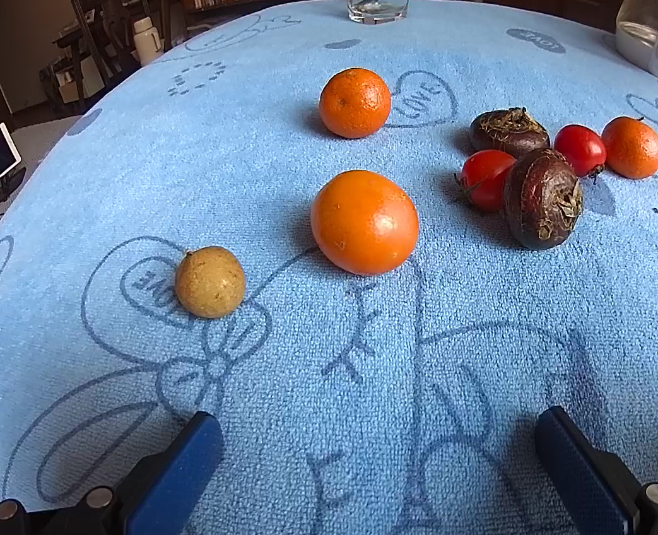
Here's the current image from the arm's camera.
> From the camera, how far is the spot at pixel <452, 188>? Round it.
17cm
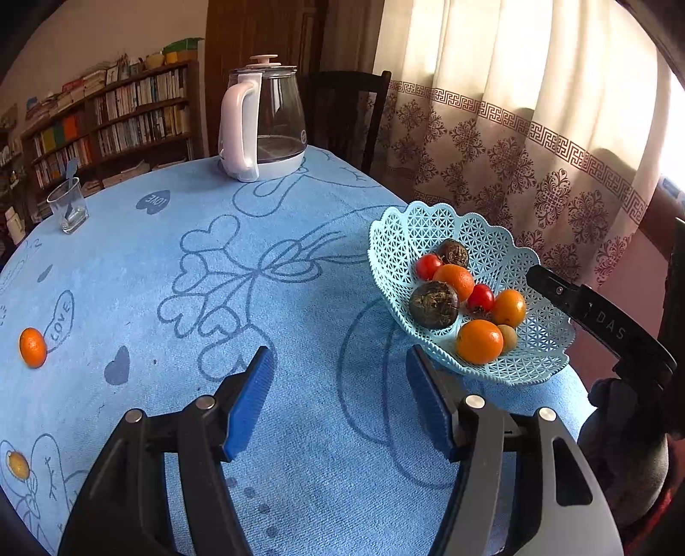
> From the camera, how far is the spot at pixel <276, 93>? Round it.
32cm
